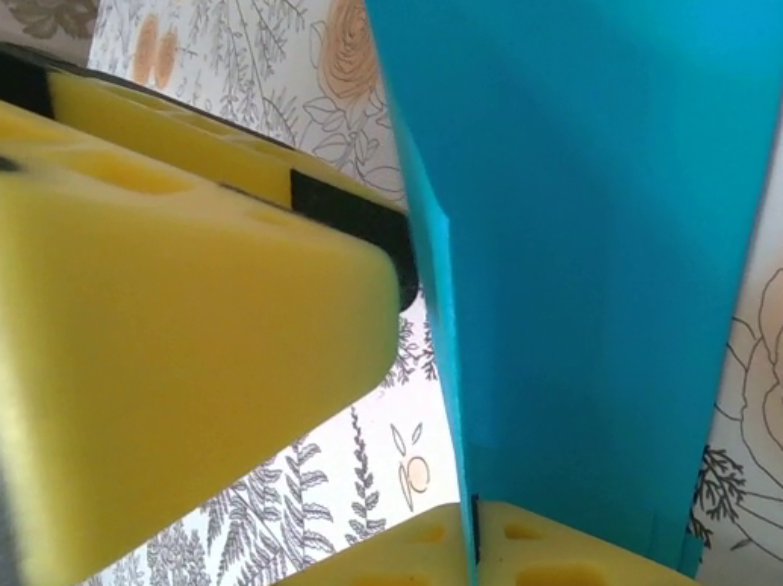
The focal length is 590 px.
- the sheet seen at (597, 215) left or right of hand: right
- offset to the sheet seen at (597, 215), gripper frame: right 0.8 inches / up 1.8 inches / forward 0.9 inches
